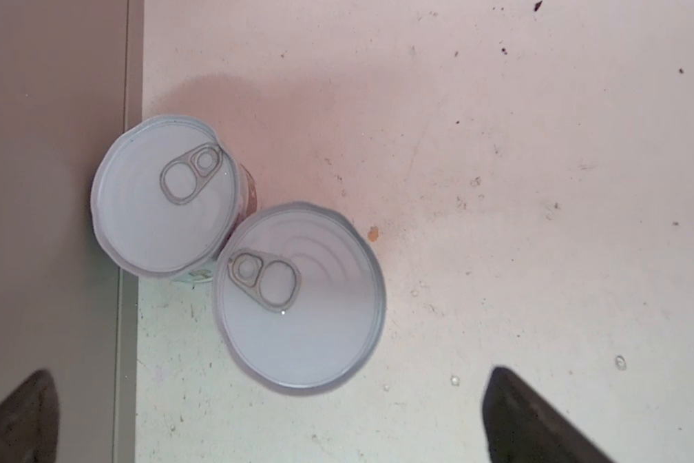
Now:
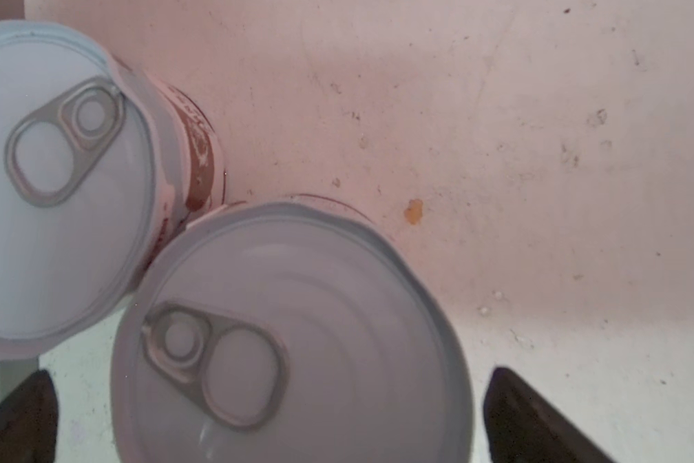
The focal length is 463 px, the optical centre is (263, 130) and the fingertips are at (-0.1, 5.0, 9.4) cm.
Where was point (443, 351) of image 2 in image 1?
[375, 277]
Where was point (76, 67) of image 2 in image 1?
[198, 137]
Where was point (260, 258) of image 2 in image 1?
[288, 228]
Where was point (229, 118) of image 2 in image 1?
[264, 176]
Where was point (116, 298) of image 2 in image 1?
[213, 252]
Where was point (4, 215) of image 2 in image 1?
[157, 208]
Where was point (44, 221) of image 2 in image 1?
[178, 211]
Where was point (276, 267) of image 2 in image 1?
[295, 233]
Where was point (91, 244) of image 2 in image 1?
[202, 223]
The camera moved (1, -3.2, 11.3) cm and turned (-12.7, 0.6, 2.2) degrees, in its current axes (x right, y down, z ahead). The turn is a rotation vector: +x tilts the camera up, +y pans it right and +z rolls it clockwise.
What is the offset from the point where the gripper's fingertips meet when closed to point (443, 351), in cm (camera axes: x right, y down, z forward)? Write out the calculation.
Match in image 1: (375, 277)
Lens distortion: small
Without the rotation = (375, 277) rotated by (12.7, -0.6, -2.2) degrees = (369, 166)
Parallax in y = 166 - 351 = -185 px
Pixels from centre = 166 - 130 = 36 px
Depth = (focal length × move down - pixels from centre × move ahead) / parallax = (463 × (-3.2) - 36 × 11.3) / (-185) = (-1481.6 - 406.8) / (-185) = -1888.4 / (-185) = 10.2 cm
Right of the camera ≈ 4.0 cm
Down from the camera ≈ 4.6 cm
From the fingertips = (right, down, depth) - fingertips = (4.0, 4.6, 10.2) - (-0.1, 5.0, 9.4) = (4.1, -0.4, 0.8) cm
Is that point where the fingertips would close? maybe
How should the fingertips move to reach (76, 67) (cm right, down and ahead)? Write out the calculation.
Match in image 1: (198, 137)
Lens distortion: small
Without the rotation = (198, 137) rotated by (12.7, -0.6, -2.2) degrees = (190, 36)
Parallax in x = 190 - 76 = 114 px
Pixels from centre = 190 - 263 = -73 px
Depth = (focal length × move right - pixels from centre × move ahead) / parallax = (463 × 1 - (-73) × 11.3) / 114 = (463 - (-824.9)) / 114 = 1287.9 / 114 = 11.3 cm
Right of the camera = (x - centre x) × depth / focal length = (76 - 263) × 11.3 / 463 = -4.6 cm
Down from the camera = (y - centre y) × depth / focal length = (67 - 130) × 11.3 / 463 = -1.5 cm
From the fingertips = (right, down, depth) - fingertips = (-4.6, -1.5, 11.3) - (-0.1, 5.0, 9.4) = (-4.5, -6.5, 1.9) cm
Is that point where the fingertips would close? no
